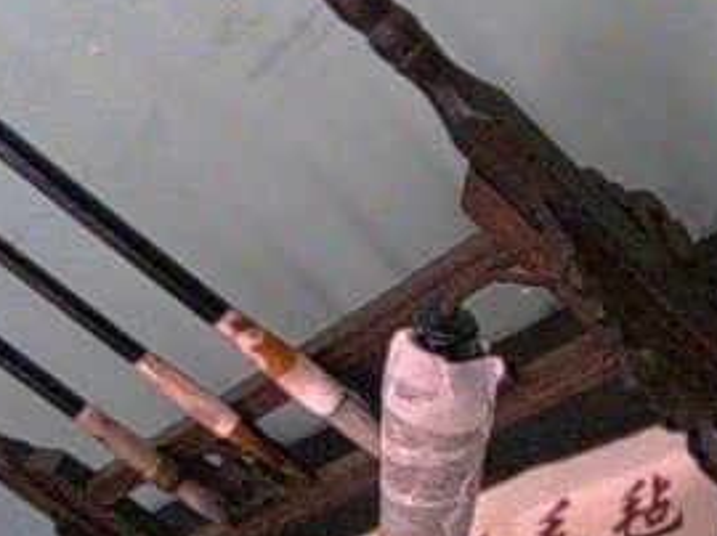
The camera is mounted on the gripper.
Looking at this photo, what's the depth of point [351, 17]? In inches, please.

Approximately 9.3 in.

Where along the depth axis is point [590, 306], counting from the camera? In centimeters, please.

Estimated at 25.6 cm.

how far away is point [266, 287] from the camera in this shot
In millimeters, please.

Looks like 486 mm.

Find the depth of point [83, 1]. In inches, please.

15.7 in or so.

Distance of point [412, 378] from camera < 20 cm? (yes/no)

yes

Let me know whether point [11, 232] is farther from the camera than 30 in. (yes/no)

no

